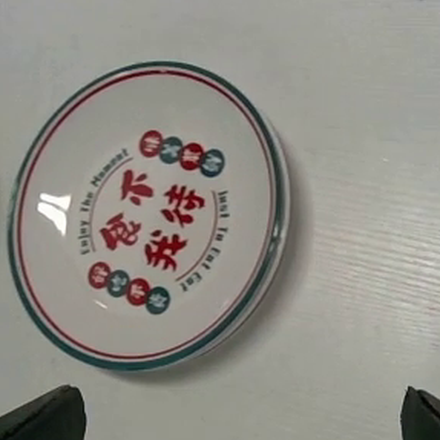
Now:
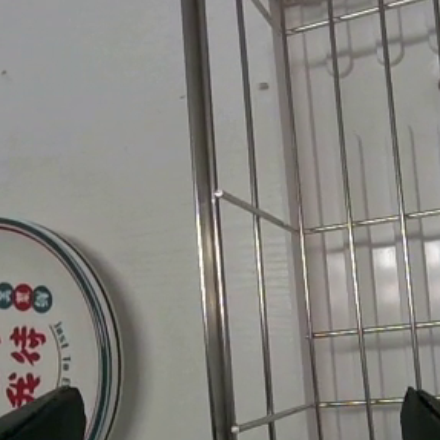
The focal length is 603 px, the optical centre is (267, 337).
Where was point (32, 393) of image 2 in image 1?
[173, 255]
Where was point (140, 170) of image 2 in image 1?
[353, 63]
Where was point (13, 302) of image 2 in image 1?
[178, 159]
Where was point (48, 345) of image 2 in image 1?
[205, 211]
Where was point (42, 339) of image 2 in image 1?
[200, 203]
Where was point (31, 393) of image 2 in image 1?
[172, 254]
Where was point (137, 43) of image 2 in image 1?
out of view
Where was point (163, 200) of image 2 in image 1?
[370, 98]
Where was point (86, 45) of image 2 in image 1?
out of view
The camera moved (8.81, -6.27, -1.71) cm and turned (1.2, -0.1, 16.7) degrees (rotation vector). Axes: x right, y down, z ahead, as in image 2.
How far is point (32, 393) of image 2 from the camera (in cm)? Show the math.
Match in image 1: (173, 255)
Lens distortion: small
Corrected for the turn = (173, 255) rotated by (-1.2, 0.1, -16.7) degrees = (157, 298)
Disparity in x = 157 - 32 = 125 px
Pixels from centre = 157 - 267 = -110 px
Depth = (focal length * move right - pixels from centre * move ahead) / disparity = (603 * 8.81 - (-110) * (-1.71)) / 125 = (5312.43 - 188.1) / 125 = 5124.33 / 125 = 41.0 cm
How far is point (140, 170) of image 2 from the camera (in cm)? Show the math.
Match in image 1: (353, 63)
Lens distortion: small
Corrected for the turn = (353, 63) rotated by (-1.2, 0.1, -16.7) degrees = (273, 65)
Disparity in x = 273 - 140 = 133 px
Pixels from centre = 273 - 267 = 6 px
Depth = (focal length * move right - pixels from centre * move ahead) / disparity = (603 * 8.81 - 6 * (-1.71)) / 133 = (5312.43 - (-10.26)) / 133 = 5322.69 / 133 = 40.0 cm
